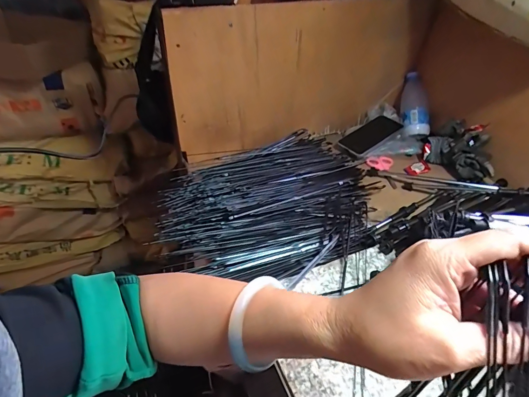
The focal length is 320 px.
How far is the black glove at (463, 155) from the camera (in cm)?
68.5
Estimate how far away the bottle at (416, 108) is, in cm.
78.8
